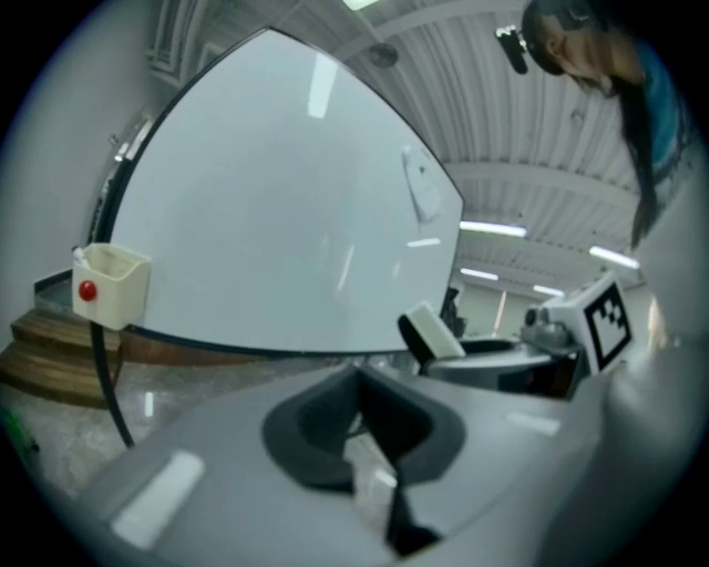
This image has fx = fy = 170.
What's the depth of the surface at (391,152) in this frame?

Relative to the camera, the surface at (391,152) sits at a depth of 48.4 centimeters.

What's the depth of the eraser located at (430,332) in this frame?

Relative to the camera, the eraser located at (430,332) sits at a depth of 13.2 centimeters.

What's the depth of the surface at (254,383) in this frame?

Relative to the camera, the surface at (254,383) sits at a depth of 119.2 centimeters.

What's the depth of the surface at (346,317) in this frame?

Relative to the camera, the surface at (346,317) sits at a depth of 48.0 centimeters.

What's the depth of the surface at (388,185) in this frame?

Relative to the camera, the surface at (388,185) sits at a depth of 49.7 centimeters.

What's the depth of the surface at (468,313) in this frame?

Relative to the camera, the surface at (468,313) sits at a depth of 472.0 centimeters.

